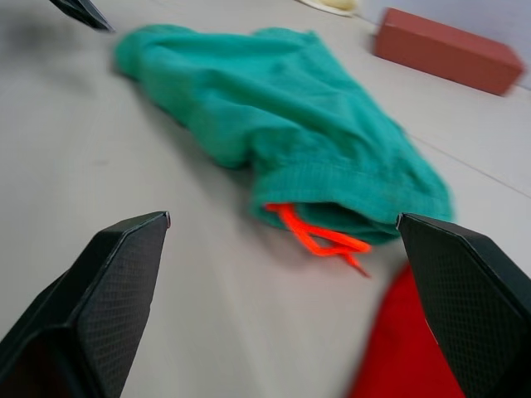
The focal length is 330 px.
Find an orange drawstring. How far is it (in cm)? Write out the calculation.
Pixel: (345, 245)
Edge pixels: (311, 252), (324, 228)
Size in the image = sqrt((324 - 311)**2 + (252 - 228)**2) = 27 px
True size ~ 1.8 cm
Distance from the camera = focal length * true size / size in the image = 330 * 1.8 / 27 = 22.0 cm
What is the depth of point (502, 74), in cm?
51.9
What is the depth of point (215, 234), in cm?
21.3
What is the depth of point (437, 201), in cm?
21.3
